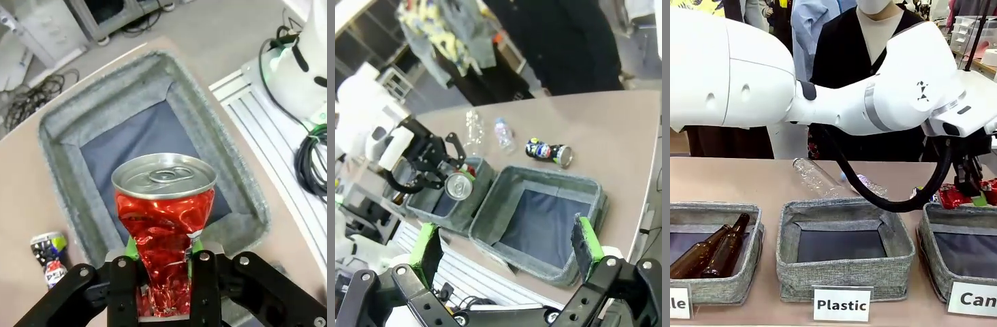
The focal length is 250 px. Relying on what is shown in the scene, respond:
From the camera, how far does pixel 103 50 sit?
136.4 cm

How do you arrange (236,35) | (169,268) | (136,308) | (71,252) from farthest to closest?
1. (236,35)
2. (71,252)
3. (169,268)
4. (136,308)

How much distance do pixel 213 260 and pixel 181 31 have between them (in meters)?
1.493

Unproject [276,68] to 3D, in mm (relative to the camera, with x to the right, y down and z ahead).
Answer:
(248, -207, 473)

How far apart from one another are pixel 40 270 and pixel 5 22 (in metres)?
1.190

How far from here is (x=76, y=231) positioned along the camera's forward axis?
0.284 m

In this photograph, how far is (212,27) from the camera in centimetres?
132.2

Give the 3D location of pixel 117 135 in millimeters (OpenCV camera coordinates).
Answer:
(-73, -44, 386)

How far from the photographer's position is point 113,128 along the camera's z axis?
0.389 meters

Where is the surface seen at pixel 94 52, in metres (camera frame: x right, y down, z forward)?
(-0.417, -0.679, 1.368)

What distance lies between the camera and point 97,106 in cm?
36.7

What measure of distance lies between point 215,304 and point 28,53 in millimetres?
1837

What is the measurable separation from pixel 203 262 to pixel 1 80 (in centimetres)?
186.1

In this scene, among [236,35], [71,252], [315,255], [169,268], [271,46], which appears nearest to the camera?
[169,268]

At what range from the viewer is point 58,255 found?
0.325 m

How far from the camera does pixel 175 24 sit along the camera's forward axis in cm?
135.6

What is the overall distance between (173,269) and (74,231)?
8.18 inches

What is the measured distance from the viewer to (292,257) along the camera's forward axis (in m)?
0.328

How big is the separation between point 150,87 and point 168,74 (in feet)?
0.119

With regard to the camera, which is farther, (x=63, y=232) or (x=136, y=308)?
(x=63, y=232)

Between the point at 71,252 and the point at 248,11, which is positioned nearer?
the point at 71,252

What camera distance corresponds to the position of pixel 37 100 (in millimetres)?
1342

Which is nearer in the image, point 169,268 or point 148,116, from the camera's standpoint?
point 169,268
